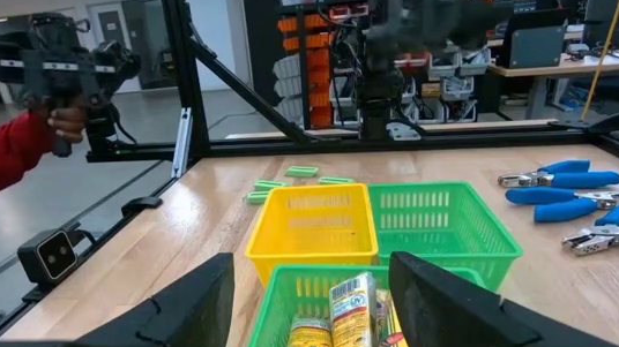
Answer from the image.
**I need the approach-axis distance from the fingertips to the green tray located at (300, 283).**
170 mm

